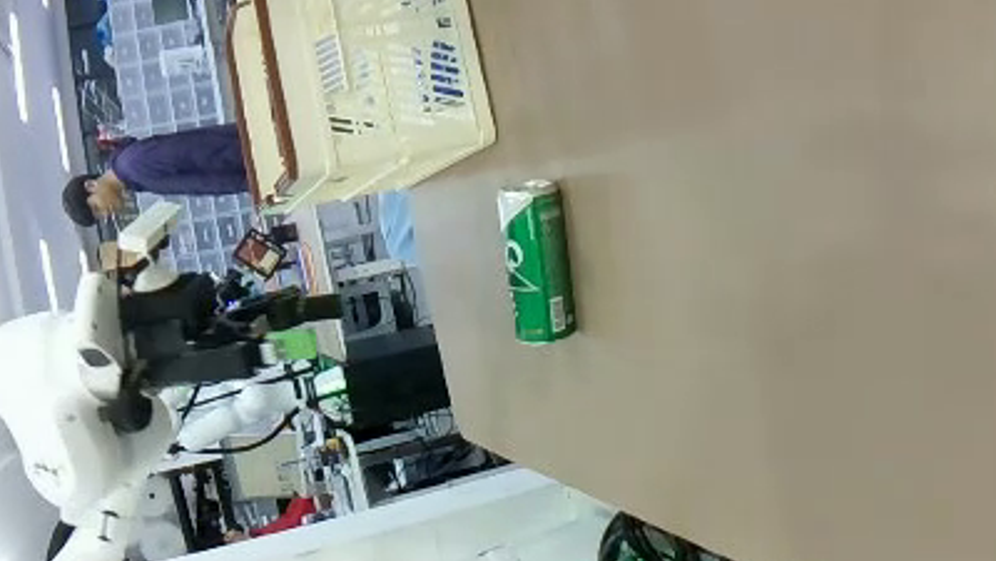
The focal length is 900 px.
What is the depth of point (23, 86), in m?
5.79
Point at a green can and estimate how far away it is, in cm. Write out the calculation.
Position in the image: (534, 205)
Edge pixels: (527, 182), (549, 342)
Size in the image = √((549 - 527)² + (342 - 182)²) = 162 px
Physical size ≈ 13.3 cm
Depth = focal length · physical size / size in the image = 900 · 13.3 / 162 = 73.9 cm
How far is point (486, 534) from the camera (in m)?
1.93
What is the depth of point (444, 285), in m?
1.14
